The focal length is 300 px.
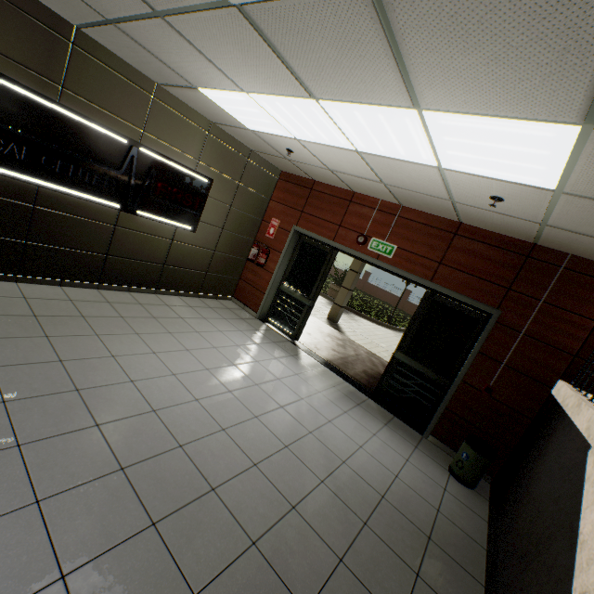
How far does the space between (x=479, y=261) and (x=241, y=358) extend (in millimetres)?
3945

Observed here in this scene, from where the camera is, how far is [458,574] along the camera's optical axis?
259 cm

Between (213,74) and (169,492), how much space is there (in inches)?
154

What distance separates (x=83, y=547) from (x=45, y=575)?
0.61 ft

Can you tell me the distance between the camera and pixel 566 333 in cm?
388

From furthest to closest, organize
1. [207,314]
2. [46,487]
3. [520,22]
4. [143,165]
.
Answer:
[207,314]
[143,165]
[46,487]
[520,22]

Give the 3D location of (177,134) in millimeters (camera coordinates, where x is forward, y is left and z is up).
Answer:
(4816, 1934, 2641)

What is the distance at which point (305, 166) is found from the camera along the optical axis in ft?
17.7

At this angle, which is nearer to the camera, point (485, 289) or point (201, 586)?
point (201, 586)

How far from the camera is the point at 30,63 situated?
335cm

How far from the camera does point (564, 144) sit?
188cm

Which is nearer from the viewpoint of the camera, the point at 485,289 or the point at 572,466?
the point at 572,466

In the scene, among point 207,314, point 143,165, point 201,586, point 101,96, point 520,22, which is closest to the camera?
point 520,22

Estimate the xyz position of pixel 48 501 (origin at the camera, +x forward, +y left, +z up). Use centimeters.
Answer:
(186, 155, -128)

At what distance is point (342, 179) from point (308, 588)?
5.16m

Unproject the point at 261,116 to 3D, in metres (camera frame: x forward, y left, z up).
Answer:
(3.78, 0.45, 2.30)

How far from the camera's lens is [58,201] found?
13.3 feet

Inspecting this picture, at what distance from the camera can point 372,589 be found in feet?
7.09

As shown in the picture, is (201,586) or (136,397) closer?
(201,586)

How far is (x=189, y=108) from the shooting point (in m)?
4.78

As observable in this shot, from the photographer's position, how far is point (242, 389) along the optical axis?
154 inches

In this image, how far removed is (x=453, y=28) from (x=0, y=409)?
150 inches

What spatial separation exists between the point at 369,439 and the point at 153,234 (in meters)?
4.80
